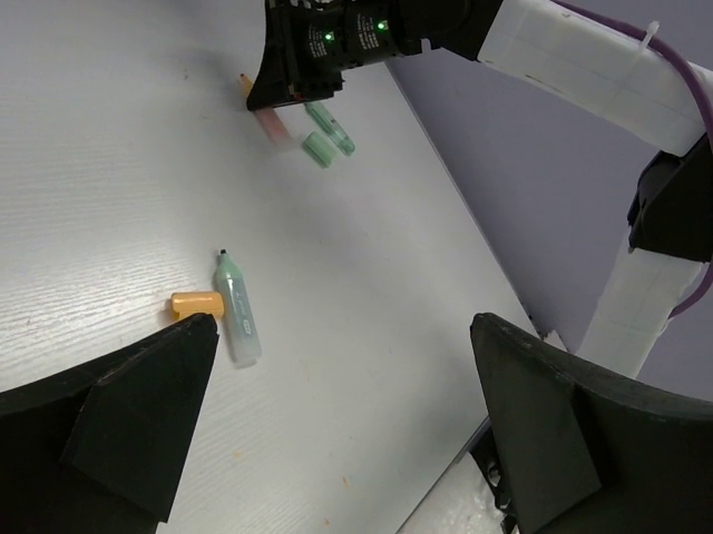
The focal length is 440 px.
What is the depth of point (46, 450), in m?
0.071
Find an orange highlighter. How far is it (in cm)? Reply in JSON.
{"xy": [269, 119], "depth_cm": 51.7}
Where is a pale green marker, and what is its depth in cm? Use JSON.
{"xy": [243, 339], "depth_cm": 36.9}
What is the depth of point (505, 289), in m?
0.752
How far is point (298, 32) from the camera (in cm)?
42.1
